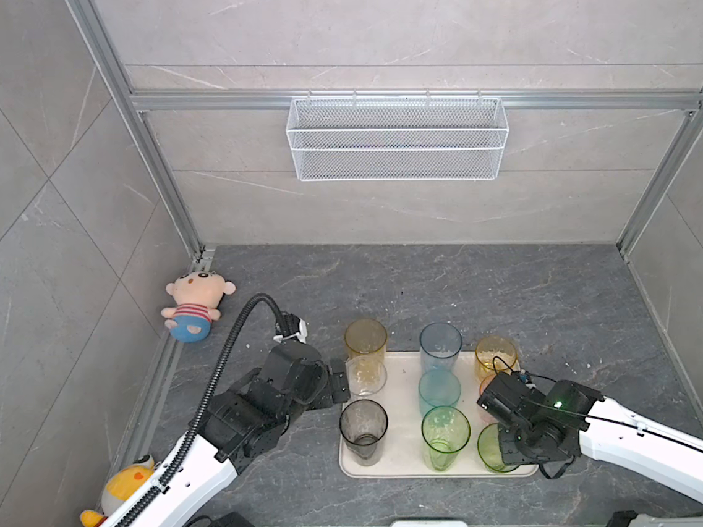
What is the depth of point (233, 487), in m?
0.835
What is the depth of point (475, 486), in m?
0.840
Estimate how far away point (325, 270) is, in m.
1.184
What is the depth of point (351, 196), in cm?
115.2
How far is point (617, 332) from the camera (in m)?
1.066
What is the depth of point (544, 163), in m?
1.075
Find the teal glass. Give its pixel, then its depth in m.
(436, 388), 0.963 m
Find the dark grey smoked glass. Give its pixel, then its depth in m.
(370, 417), 0.767 m
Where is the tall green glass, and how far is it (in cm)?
(440, 433), 76.2 cm
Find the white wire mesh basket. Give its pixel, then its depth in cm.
(464, 143), 90.5 cm
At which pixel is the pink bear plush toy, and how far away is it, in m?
(198, 296), 1.038 m
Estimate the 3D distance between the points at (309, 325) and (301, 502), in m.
0.392
